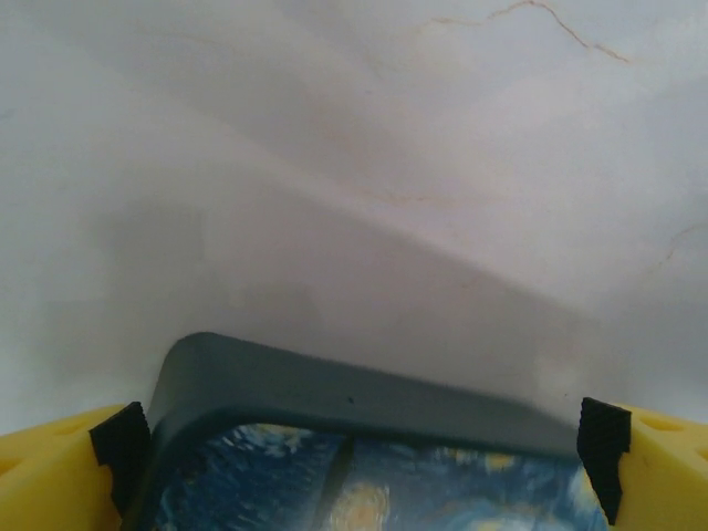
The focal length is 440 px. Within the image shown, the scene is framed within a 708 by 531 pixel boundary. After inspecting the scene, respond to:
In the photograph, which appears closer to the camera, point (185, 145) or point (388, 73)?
point (185, 145)

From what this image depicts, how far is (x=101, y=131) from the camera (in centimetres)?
12.7

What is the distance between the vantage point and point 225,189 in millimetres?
142

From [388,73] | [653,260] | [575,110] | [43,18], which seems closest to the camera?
[43,18]

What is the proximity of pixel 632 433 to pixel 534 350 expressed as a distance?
0.436 feet

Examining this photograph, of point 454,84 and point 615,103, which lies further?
point 615,103

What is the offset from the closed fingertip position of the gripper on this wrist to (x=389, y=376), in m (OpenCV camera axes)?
(0.012, 0.008, 0.075)

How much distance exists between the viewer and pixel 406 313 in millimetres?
174

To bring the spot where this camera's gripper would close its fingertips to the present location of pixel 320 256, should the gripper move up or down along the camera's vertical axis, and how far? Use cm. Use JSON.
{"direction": "up", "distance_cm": 3.8}

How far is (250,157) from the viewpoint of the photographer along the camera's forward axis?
14.5cm

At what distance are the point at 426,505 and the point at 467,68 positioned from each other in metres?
0.16

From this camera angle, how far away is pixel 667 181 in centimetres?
23.7

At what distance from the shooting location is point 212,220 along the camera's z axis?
0.14 meters

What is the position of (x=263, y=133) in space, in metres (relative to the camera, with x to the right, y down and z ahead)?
(-0.031, -0.044, 0.146)

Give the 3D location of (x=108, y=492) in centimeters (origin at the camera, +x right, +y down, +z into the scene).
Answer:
(-4.7, 4.3, 8.2)

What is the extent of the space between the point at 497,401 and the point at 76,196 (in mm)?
176

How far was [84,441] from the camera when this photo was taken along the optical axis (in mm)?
75

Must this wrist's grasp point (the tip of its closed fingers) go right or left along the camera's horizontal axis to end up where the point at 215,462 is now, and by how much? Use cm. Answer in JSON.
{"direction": "left", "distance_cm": 2.9}

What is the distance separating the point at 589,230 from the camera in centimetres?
21.4

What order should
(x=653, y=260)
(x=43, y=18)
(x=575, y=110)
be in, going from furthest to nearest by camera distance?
(x=653, y=260)
(x=575, y=110)
(x=43, y=18)

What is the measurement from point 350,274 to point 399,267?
21mm

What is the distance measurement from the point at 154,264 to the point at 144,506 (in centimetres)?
7.3

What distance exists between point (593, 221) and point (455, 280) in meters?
0.09

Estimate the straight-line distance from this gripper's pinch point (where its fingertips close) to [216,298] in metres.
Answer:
0.07

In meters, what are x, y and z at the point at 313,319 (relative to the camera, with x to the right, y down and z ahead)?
(-0.015, 0.020, 0.158)

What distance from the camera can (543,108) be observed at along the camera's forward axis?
19.6cm

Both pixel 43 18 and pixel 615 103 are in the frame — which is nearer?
pixel 43 18
